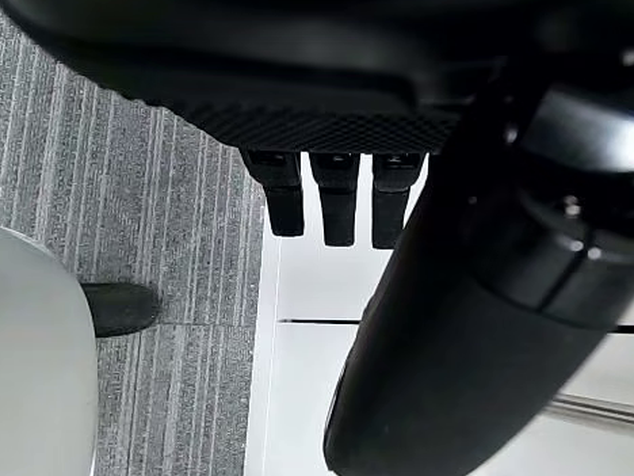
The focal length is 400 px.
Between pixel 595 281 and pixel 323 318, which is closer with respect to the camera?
pixel 595 281

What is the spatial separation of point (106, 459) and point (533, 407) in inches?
24.43

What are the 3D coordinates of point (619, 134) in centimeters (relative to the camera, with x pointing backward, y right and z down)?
(-4.0, 3.2, -1.1)

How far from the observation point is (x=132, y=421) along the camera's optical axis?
1.793 ft

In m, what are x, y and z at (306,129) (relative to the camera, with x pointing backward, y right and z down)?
(-0.081, -0.002, -0.021)

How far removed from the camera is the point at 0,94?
556 millimetres

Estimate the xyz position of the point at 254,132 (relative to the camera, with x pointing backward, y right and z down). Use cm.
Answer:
(-8.3, -1.2, -2.0)

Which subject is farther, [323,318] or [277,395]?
[277,395]

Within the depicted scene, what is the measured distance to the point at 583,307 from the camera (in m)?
0.039

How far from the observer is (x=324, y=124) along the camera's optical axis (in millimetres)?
78

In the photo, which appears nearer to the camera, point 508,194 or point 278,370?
point 508,194

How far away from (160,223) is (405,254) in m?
0.595

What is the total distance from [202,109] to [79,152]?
58.3cm

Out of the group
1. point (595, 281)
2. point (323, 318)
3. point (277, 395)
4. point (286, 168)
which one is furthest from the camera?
point (277, 395)

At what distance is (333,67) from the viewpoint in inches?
1.99

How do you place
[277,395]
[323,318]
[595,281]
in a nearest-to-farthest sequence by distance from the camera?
[595,281]
[323,318]
[277,395]

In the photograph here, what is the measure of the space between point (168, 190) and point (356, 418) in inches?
23.45

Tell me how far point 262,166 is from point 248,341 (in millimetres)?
524

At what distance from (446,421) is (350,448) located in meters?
0.021

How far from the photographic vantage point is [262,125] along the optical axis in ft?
0.263

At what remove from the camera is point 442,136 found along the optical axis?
81mm

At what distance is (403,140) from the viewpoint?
83mm

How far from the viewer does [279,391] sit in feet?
1.600
